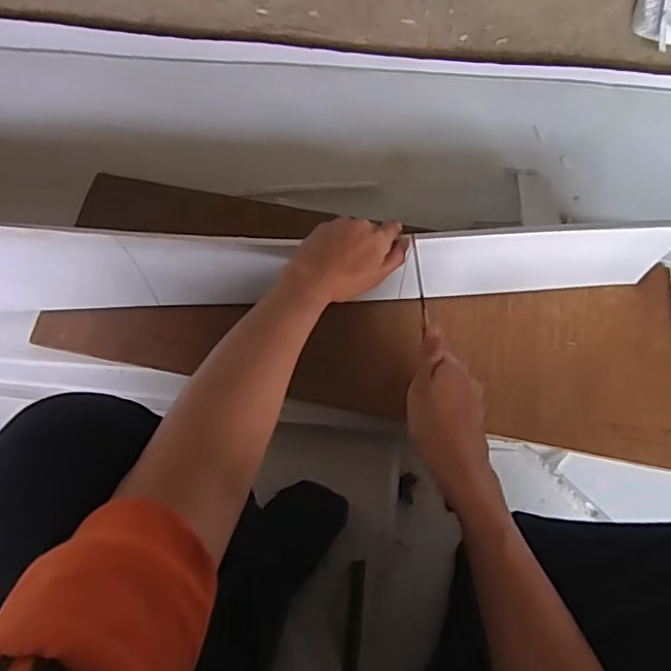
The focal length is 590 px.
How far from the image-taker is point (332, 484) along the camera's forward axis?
666mm

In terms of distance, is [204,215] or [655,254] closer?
[655,254]

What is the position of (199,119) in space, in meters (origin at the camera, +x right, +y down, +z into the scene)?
(-0.209, -0.334, 0.858)

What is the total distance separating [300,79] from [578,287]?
18.48 inches

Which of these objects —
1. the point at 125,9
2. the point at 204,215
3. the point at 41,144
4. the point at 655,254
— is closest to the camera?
the point at 655,254

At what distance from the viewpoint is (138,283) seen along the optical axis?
618 mm

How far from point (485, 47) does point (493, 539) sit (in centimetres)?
85.1

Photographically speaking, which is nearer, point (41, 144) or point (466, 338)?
point (466, 338)

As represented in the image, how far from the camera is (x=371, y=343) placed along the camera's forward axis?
0.67m

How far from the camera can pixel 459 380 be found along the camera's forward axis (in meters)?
0.45

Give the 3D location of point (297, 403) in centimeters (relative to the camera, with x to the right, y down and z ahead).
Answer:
(-4.4, 6.9, 67.3)

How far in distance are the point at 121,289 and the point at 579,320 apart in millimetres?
501

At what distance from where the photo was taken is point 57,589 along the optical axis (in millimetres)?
233

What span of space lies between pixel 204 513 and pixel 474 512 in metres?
0.18

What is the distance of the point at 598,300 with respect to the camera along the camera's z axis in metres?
0.67

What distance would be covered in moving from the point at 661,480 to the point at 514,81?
0.54 meters

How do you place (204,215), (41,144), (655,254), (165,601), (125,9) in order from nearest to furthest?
1. (165,601)
2. (655,254)
3. (204,215)
4. (41,144)
5. (125,9)

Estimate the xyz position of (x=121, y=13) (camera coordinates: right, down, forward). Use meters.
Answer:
(-0.401, -0.601, 1.011)

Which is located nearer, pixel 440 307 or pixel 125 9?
pixel 440 307

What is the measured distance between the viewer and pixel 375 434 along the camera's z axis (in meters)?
0.67

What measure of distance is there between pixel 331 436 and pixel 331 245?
25.9cm

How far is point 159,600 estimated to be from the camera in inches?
9.38

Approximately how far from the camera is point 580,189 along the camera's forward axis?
777 mm
